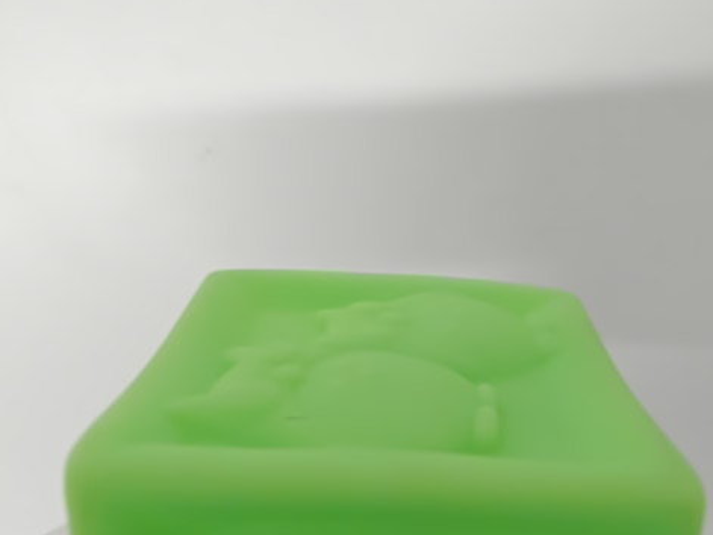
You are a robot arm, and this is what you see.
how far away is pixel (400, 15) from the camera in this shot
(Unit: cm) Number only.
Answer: 17.9
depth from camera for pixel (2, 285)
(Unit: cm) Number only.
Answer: 20.4
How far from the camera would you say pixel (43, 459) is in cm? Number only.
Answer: 21.8
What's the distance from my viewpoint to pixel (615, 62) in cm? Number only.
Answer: 17.9
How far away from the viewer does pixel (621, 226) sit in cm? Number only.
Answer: 19.0
